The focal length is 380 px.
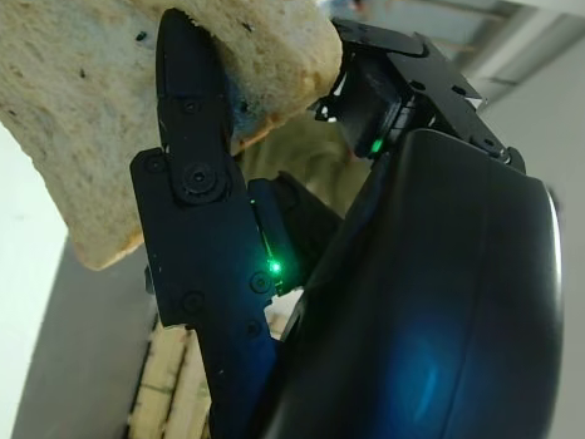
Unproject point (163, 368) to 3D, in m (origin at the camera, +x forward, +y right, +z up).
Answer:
(3.277, -1.111, -1.285)

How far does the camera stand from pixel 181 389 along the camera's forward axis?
3.196 m

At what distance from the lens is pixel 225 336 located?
0.072 m

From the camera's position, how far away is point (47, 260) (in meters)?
0.544

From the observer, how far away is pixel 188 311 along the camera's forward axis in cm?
7.2

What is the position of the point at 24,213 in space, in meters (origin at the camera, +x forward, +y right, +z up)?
(0.480, -0.341, 0.007)

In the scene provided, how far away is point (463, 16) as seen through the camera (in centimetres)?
305.9

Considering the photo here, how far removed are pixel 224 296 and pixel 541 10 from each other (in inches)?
135.85

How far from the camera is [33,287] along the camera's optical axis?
0.527m

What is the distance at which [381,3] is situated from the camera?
3.102 m

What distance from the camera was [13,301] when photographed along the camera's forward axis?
496 mm

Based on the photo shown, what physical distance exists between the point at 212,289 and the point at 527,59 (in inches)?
152.36

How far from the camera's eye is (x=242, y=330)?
0.238 feet

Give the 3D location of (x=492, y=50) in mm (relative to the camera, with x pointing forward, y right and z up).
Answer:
(3165, 1688, 1424)
